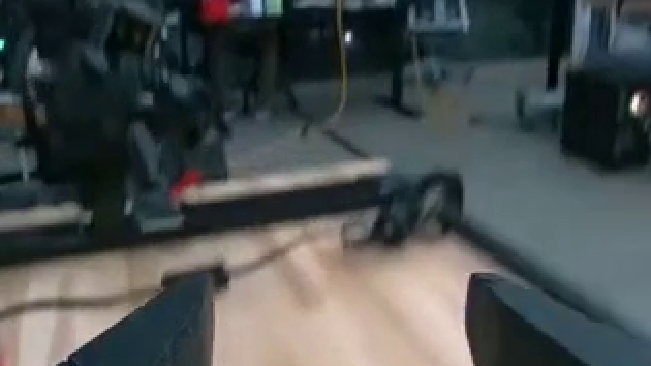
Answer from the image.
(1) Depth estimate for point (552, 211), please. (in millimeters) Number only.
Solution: 3228
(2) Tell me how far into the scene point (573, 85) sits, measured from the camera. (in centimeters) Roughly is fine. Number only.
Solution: 384
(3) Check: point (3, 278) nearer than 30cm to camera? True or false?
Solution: false
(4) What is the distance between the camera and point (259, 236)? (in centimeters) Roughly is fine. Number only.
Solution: 76
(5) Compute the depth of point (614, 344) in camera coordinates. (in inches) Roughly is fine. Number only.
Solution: 3
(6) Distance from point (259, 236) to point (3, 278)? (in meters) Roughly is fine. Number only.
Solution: 0.27
